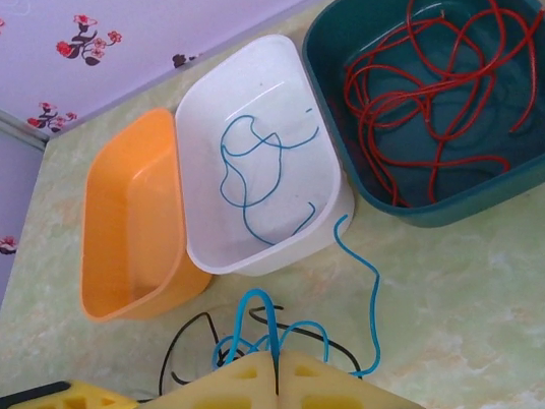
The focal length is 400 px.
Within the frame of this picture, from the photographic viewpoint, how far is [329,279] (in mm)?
354

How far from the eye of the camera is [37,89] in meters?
0.71

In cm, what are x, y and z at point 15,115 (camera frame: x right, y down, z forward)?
(-51.1, -17.7, 78.2)

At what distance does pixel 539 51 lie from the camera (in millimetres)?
287

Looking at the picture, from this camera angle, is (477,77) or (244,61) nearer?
(477,77)

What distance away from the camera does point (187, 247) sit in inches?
14.49

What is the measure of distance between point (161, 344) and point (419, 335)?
0.28m

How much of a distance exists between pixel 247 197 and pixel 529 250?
267 mm

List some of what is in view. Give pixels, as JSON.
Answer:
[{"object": "red cable", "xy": [439, 84]}, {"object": "short blue strand", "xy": [264, 165]}]

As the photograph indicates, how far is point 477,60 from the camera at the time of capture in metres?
0.35

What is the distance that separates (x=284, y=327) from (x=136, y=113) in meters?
0.45

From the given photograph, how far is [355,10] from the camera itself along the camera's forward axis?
39.3 cm

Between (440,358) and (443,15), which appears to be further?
(443,15)

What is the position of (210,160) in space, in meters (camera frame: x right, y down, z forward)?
(-0.073, -0.052, 0.473)

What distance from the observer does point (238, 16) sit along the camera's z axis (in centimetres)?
57.2

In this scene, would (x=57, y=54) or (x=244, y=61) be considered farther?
(x=57, y=54)

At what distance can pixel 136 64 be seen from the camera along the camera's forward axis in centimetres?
65.7

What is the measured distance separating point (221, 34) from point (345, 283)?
17.14 inches
